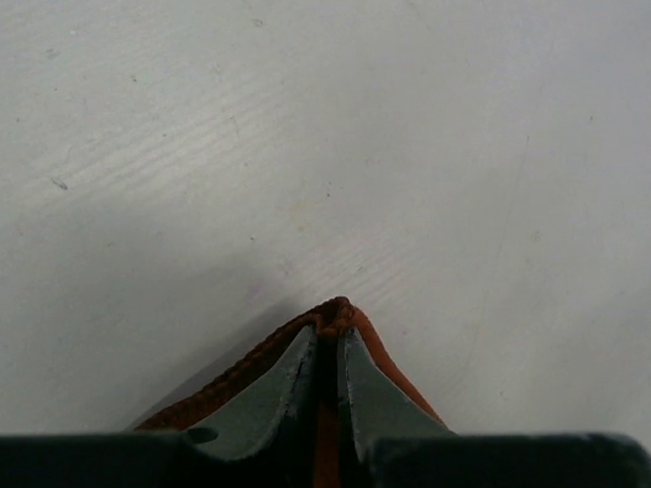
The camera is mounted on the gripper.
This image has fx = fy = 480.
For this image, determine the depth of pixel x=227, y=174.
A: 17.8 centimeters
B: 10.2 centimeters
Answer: A
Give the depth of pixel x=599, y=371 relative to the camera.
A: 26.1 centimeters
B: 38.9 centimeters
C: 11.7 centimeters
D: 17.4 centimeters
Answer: A
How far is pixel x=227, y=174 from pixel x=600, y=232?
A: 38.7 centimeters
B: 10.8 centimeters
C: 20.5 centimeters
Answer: C
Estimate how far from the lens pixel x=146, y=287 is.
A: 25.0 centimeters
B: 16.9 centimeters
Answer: B
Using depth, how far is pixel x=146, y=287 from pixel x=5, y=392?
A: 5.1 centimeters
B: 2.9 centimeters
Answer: A
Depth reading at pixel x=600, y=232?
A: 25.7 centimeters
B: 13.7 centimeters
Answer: A
